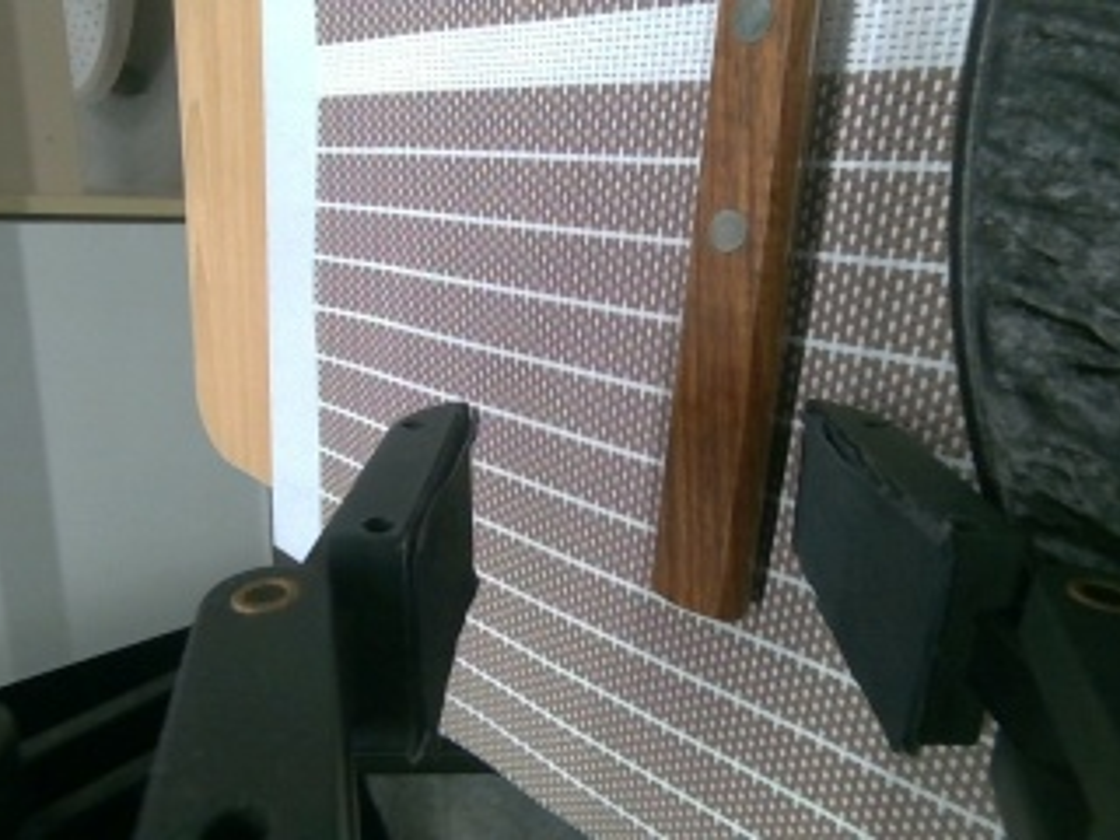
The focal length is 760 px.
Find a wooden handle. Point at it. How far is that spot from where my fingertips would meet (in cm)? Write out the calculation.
Where the fingertips would meet: at (625, 470), depth ≈ 11.4 cm
Wooden handle: at (729, 334), depth ≈ 11.0 cm
Forward = object depth - fingertip depth = 11.0 - 11.4 = -0.4 cm
Right of the fingertips ≈ 1.5 cm
Down from the fingertips ≈ -2.0 cm
Straight-line distance = √(forward² + right² + down²) = √((-0.4)² + 1.5² + (-2.0)²) = 2.5 cm
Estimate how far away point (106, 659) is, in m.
0.967
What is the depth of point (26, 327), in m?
1.003
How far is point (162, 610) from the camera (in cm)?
119.6
